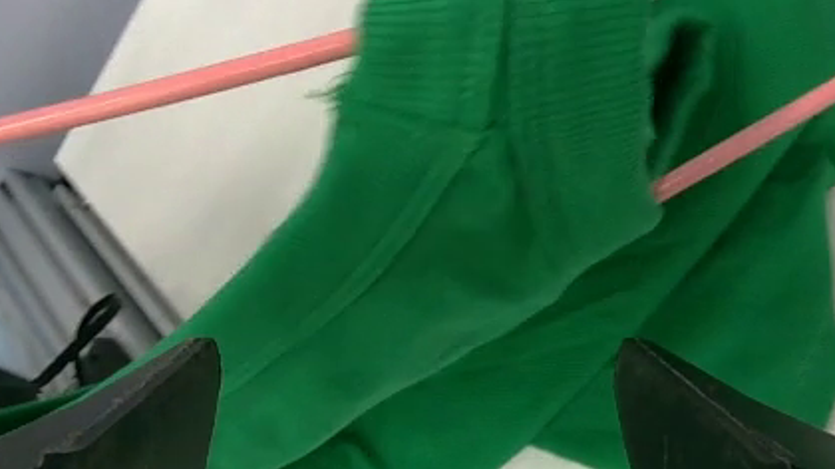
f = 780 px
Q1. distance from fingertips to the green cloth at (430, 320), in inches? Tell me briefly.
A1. The fingertips are 0.9 inches from the green cloth.

